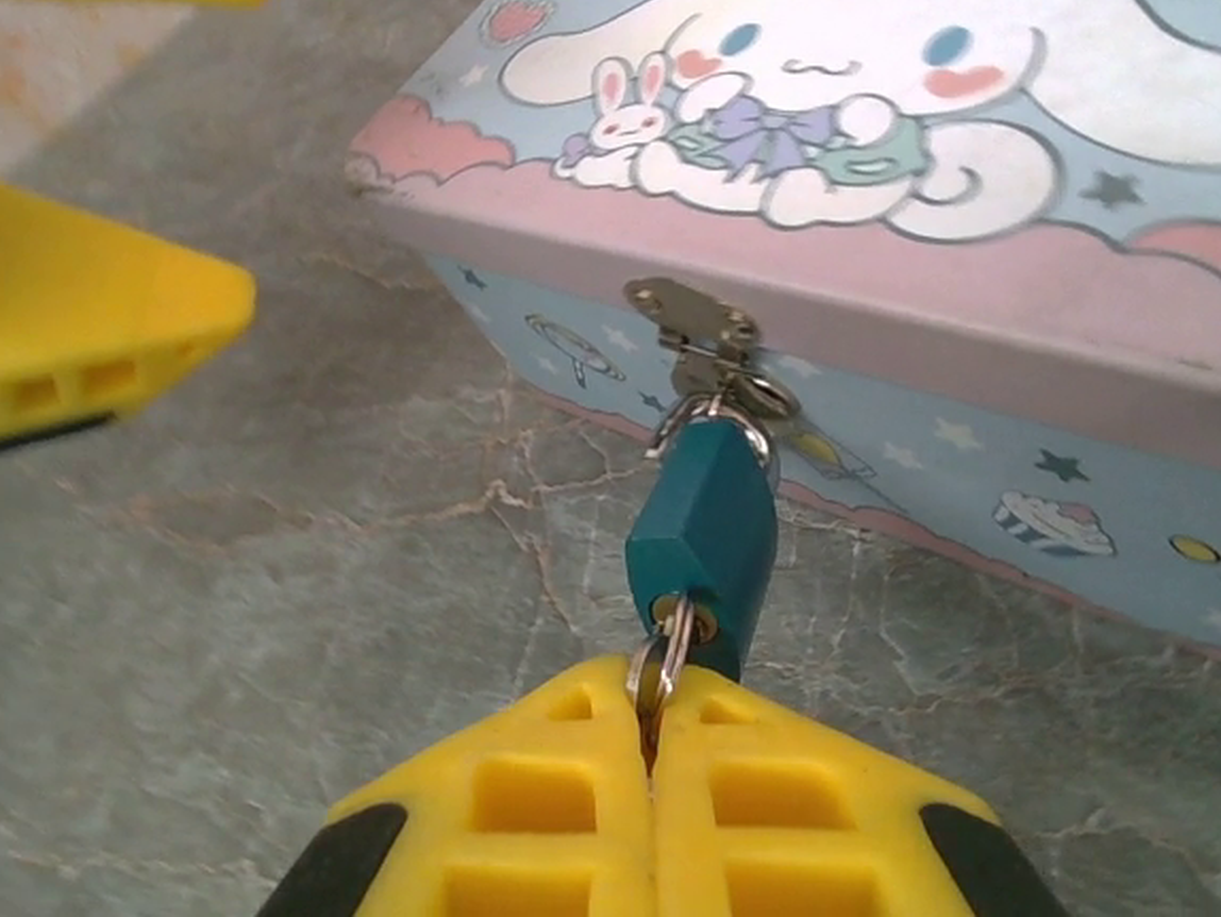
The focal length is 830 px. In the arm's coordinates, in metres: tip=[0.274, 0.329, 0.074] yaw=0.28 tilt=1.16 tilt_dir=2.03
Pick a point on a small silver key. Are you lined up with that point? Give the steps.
Small silver key: at (656, 669)
Spot straight below the gripper: (799, 818)
Offset right in the picture ≈ 0.002 m
Offset up in the picture ≈ 0.002 m
Picture right, in the arm's axes = (cos(yaw), sin(yaw)) = (cos(0.28), sin(0.28)) = (0.961, 0.276)
Picture up, in the arm's axes = (-sin(yaw), cos(yaw)) = (-0.276, 0.961)
Move = offset right × picture right + offset up × picture up = 0.002 × (0.961, 0.276) + 0.002 × (-0.276, 0.961) = (0.001, 0.002) m
Goal = tip + move = (0.274, 0.329) + (0.001, 0.002) = (0.275, 0.331) m
Length of the move = √(0.001² + 0.002²) = 0.002 m
Lined up (within 0.02 m)? 0.002 < 0.02, so yes
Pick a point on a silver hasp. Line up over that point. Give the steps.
Silver hasp: at (694, 322)
Spot straight below the gripper: (799, 818)
Offset right in the picture ≈ 0.008 m, after correcting for the viewing angle (in raw pixels, the point is left of the landing spot)
Offset up in the picture ≈ 0.052 m
Picture right, in the arm's axes = (cos(yaw), sin(yaw)) = (cos(0.28), sin(0.28)) = (0.961, 0.276)
Picture up, in the arm's axes = (-sin(yaw), cos(yaw)) = (-0.276, 0.961)
Move = offset right × picture right + offset up × picture up = 0.008 × (0.961, 0.276) + 0.052 × (-0.276, 0.961) = (-0.007, 0.052) m
Goal = tip + move = (0.274, 0.329) + (-0.007, 0.052) = (0.267, 0.381) m
Length of the move = √((-0.007)² + 0.052²) = 0.052 m
Already lined up (within 0.02 m)? 0.052 ≥ 0.02, so no
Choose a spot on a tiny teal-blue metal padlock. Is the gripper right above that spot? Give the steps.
Tiny teal-blue metal padlock: at (705, 537)
Spot straight below the gripper: (799, 818)
Offset right in the picture ≈ 0.007 m, after correcting for the viewing angle (in raw pixels, the point is left of the landing spot)
Offset up in the picture ≈ 0.019 m
Picture right, in the arm's axes = (cos(yaw), sin(yaw)) = (cos(0.28), sin(0.28)) = (0.961, 0.276)
Picture up, in the arm's axes = (-sin(yaw), cos(yaw)) = (-0.276, 0.961)
Move = offset right × picture right + offset up × picture up = 0.007 × (0.961, 0.276) + 0.019 × (-0.276, 0.961) = (0.001, 0.020) m
Goal = tip + move = (0.274, 0.329) + (0.001, 0.020) = (0.275, 0.349) m
Length of the move = √(0.001² + 0.020²) = 0.02002 m
Lined up (within 0.02 m)? 0.02002 ≥ 0.02, so no
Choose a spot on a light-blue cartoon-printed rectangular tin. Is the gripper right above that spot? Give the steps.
Light-blue cartoon-printed rectangular tin: at (992, 175)
Spot straight below the gripper: (799, 818)
Offset right in the picture ≈ 0.049 m
Offset up in the picture ≈ 0.051 m
Picture right, in the arm's axes = (cos(yaw), sin(yaw)) = (cos(0.28), sin(0.28)) = (0.961, 0.276)
Picture up, in the arm's axes = (-sin(yaw), cos(yaw)) = (-0.276, 0.961)
Move = offset right × picture right + offset up × picture up = 0.049 × (0.961, 0.276) + 0.051 × (-0.276, 0.961) = (0.033, 0.063) m
Goal = tip + move = (0.274, 0.329) + (0.033, 0.063) = (0.307, 0.392) m
Length of the move = √(0.033² + 0.063²) = 0.071 m
Lined up (within 0.02 m)? 0.071 ≥ 0.02, so no
